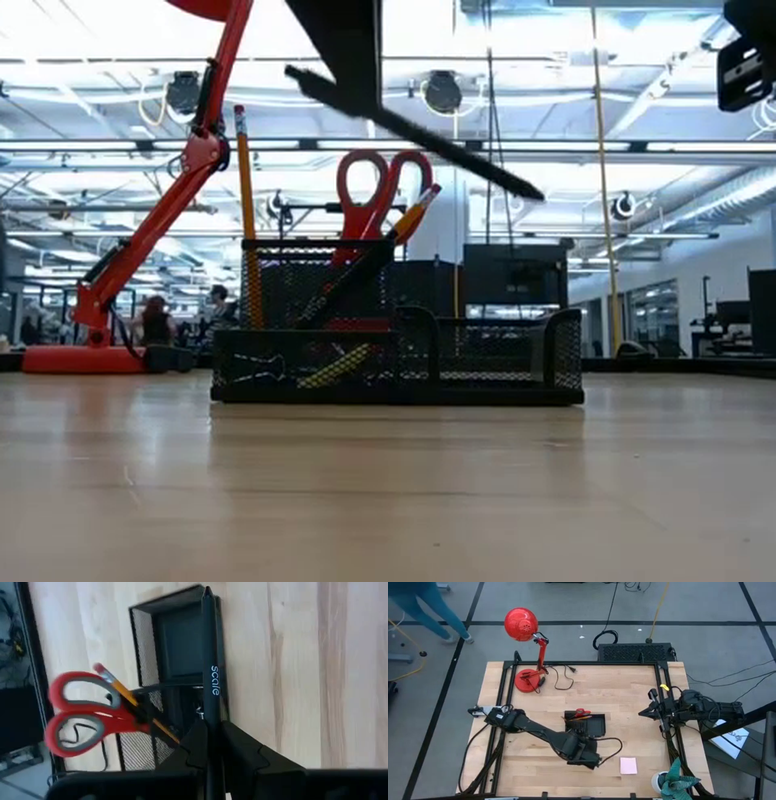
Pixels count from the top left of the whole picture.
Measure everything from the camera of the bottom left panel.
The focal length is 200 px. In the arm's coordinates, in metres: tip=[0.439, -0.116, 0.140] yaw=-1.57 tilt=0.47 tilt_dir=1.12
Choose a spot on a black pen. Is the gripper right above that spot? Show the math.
Black pen: at (212, 667)
Where the gripper would land: (253, 693)
Offset right in the picture ≈ 0.000 m
Offset up in the picture ≈ 0.034 m
Picture right, in the arm's axes = (cos(yaw), sin(yaw)) = (cos(-1.57), sin(-1.57)) = (0.001, -1.000)
Picture up, in the arm's axes = (-sin(yaw), cos(yaw)) = (1.000, 0.001)
Move = offset right * picture right + offset up * picture up = 0.000 * (0.001, -1.000) + 0.034 * (1.000, 0.001) = (0.034, 0.000) m
New position = tip + move = (0.439, -0.116) + (0.034, 0.000) = (0.473, -0.116) m
Distance to move = sqrt(0.034^2 + 0.000^2) = 0.034 m
Lined up (within 0.02 m)? 0.034 >= 0.02, so no
